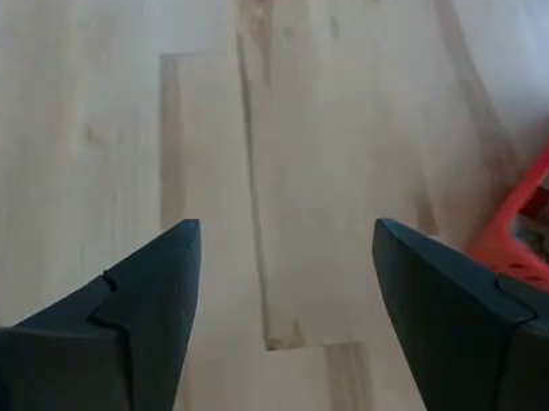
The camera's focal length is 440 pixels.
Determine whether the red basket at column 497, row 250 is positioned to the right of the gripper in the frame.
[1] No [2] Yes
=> 2
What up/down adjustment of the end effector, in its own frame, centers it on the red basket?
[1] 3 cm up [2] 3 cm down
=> 2
